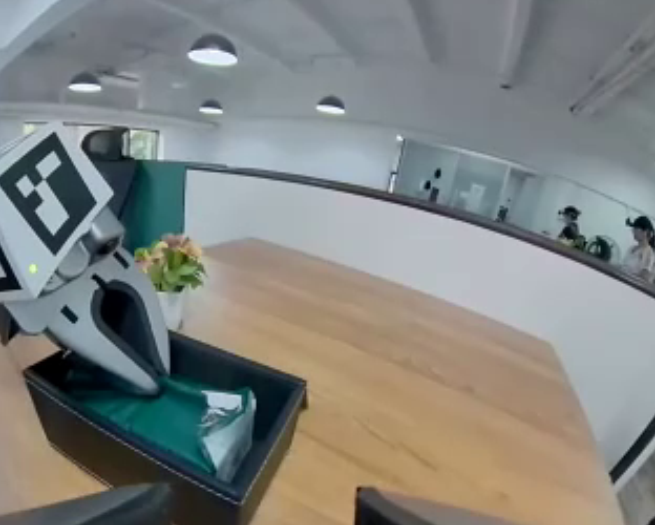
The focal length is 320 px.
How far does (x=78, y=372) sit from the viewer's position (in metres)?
0.20

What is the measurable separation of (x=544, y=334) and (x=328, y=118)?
6034 mm

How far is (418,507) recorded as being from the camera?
0.07 metres

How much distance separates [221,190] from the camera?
1200mm

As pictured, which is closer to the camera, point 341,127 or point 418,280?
point 418,280

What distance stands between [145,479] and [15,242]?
0.565ft

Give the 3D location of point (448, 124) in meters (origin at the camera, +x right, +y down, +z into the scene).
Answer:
(2.180, -2.499, 5.680)

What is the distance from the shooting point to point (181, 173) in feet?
4.18

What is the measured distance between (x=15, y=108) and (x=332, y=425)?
6.50m

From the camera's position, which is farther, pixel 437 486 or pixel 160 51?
pixel 160 51

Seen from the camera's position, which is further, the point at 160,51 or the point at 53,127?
the point at 160,51

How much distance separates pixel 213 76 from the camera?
5770 millimetres

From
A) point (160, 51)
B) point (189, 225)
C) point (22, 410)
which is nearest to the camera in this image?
point (22, 410)

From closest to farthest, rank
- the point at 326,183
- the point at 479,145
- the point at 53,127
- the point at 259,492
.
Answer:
the point at 53,127
the point at 259,492
the point at 326,183
the point at 479,145

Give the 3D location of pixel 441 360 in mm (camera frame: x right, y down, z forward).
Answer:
(216, 173, 565)

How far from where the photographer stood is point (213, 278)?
71.0 cm

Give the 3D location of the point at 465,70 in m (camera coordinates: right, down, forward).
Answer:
(2.466, -3.435, 5.352)

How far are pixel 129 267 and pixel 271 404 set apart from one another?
169 millimetres

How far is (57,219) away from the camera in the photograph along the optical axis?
5.50 inches

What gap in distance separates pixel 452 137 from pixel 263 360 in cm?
624.9

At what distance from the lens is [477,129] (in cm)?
554.7

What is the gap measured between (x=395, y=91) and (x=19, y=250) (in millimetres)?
6603

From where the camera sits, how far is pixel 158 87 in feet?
16.88
